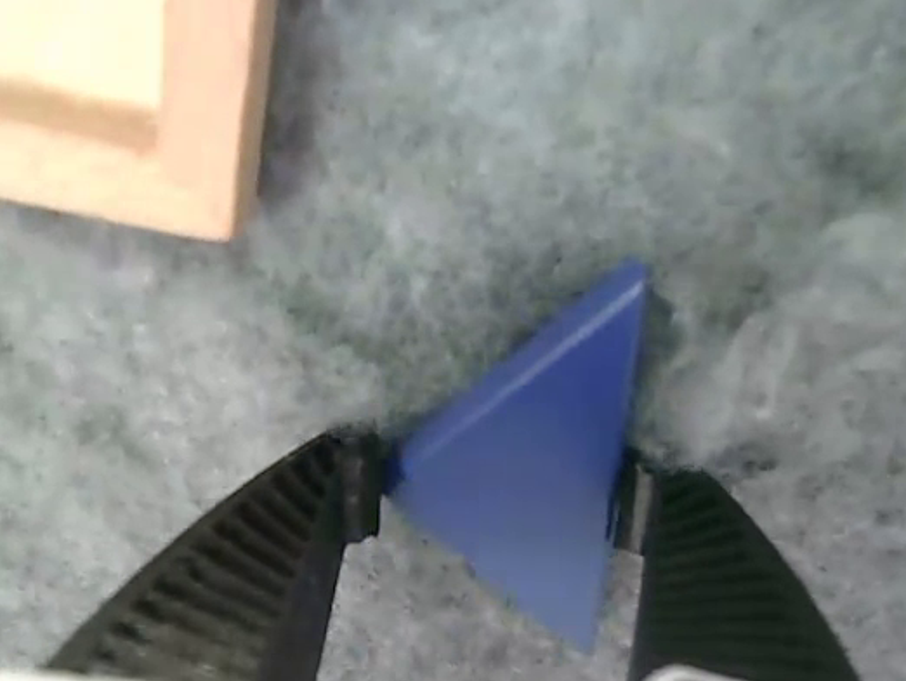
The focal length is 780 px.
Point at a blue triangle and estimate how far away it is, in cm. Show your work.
Position in the image: (537, 459)
Edges: (416, 430), (624, 458)
Size in pixels = √((624 - 416)² + (458 - 430)²) = 210 px
True size ≈ 3.2 cm
Distance = focal length · true size / size in pixels = 780 · 3.2 / 210 = 11.9 cm
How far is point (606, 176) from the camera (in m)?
0.103
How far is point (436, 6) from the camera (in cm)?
9.5
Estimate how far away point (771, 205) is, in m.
0.104
